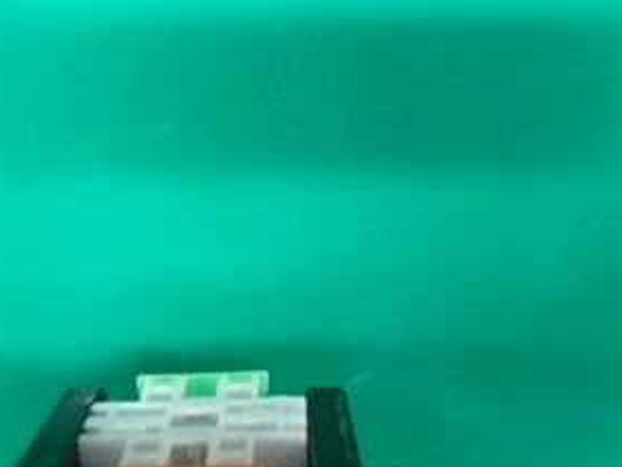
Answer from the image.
The tray floor at column 431, row 53 appears at a camera distance of 158 millimetres.
The point at column 307, row 194 appears at a camera distance of 167 millimetres.
The point at column 56, row 126 appears at a camera distance of 162 millimetres.
The point at column 140, row 45 appears at a camera distance of 157 millimetres.
